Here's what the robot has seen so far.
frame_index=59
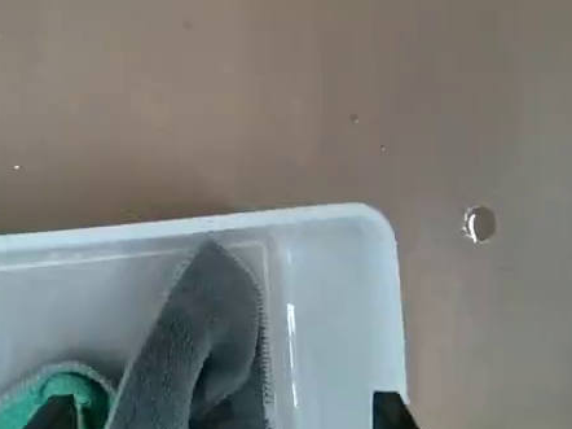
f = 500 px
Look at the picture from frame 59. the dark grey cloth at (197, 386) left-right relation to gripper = left
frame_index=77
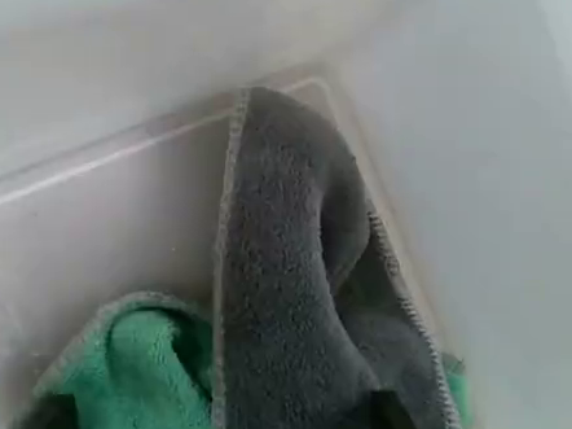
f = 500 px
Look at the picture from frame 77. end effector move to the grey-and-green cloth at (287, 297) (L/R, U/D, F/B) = 0.7 inches right, 1.4 inches up and 0.5 inches back
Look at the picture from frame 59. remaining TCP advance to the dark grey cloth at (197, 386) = 2.1 inches
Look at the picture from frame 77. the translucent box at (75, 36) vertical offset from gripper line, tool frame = 3.8 inches up
